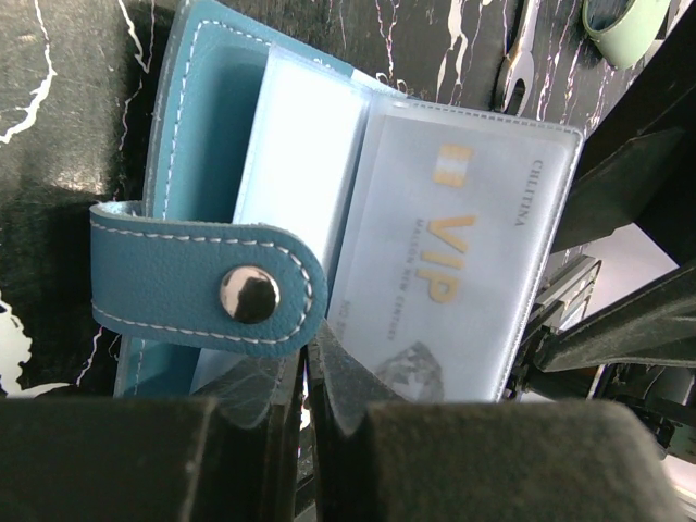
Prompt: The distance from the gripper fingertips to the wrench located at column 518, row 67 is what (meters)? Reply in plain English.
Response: The distance from the fingertips to the wrench located at column 518, row 67 is 0.171 meters.

